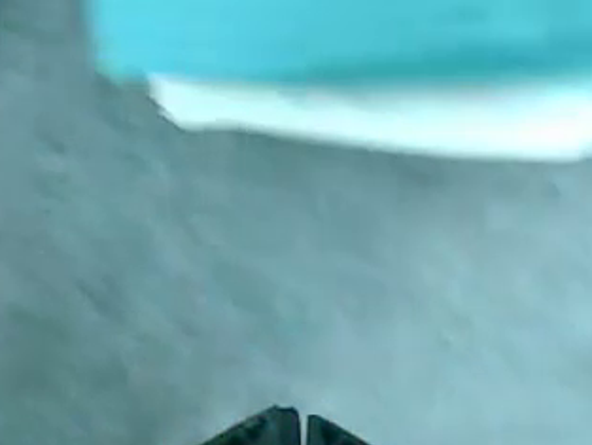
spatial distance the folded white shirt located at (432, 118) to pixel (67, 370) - 5 inches
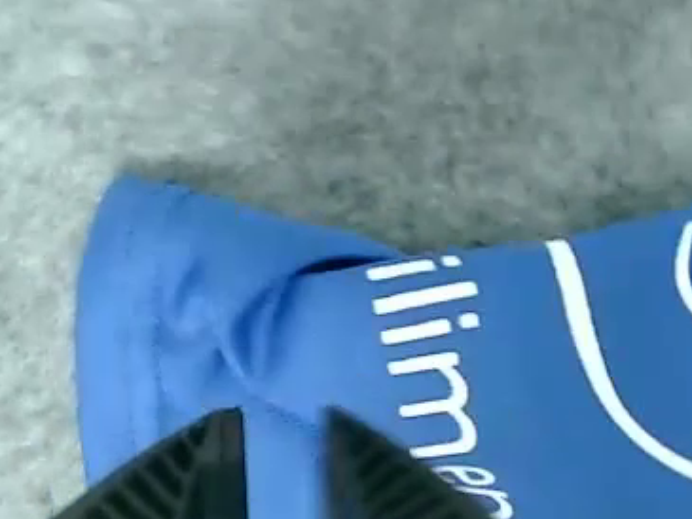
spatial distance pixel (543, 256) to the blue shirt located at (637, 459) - 2 inches
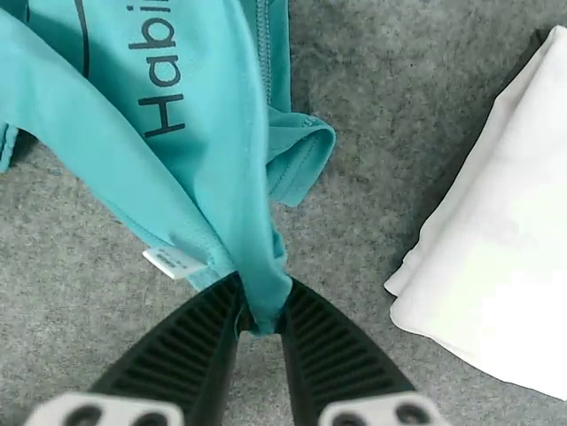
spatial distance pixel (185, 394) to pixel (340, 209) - 7 inches
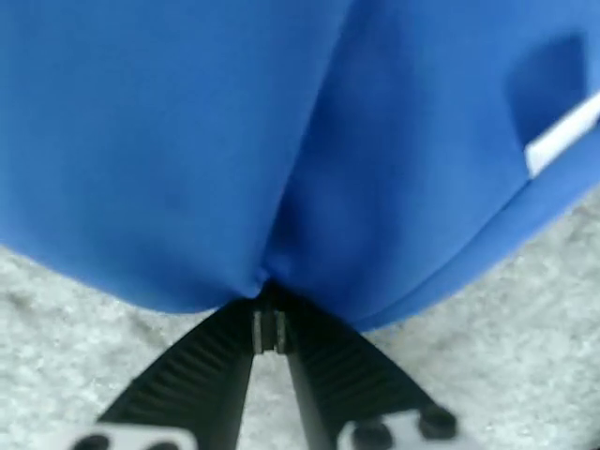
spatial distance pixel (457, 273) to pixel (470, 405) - 3 inches
